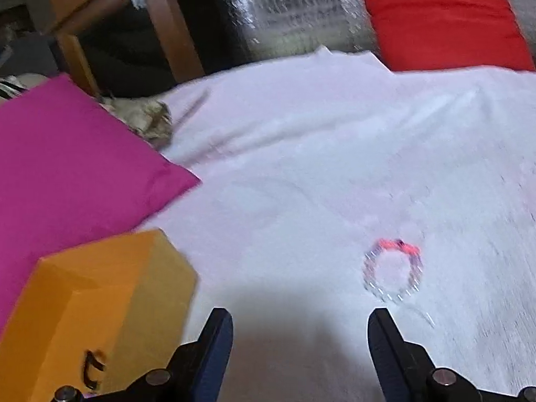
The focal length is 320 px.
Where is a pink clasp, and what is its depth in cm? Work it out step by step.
Location: (394, 267)
Endpoints: (362, 269), (422, 273)
Size in the image = √((422 - 362)² + (273 - 269)²) = 60 px
Real size ≈ 4.4 cm
Distance = focal length · real size / size in the image = 320 · 4.4 / 60 = 23.5 cm
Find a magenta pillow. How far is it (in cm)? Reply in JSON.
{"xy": [36, 183], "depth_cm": 30.4}
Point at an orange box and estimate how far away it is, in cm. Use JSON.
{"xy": [88, 335], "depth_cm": 24.8}
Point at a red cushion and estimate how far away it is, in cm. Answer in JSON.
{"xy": [442, 15], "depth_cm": 57.2}
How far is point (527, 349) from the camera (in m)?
0.152
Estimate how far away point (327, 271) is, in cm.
24.3
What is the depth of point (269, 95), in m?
0.496
